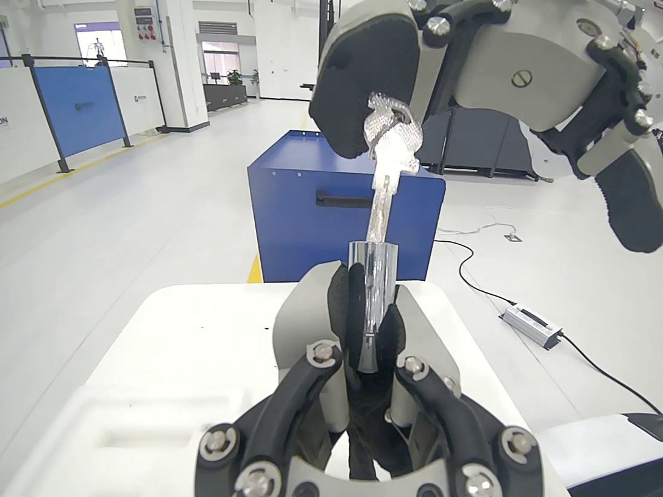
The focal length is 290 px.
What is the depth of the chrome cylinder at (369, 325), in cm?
10.5
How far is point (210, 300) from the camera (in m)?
0.556
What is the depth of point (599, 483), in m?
0.572
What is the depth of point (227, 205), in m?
2.523
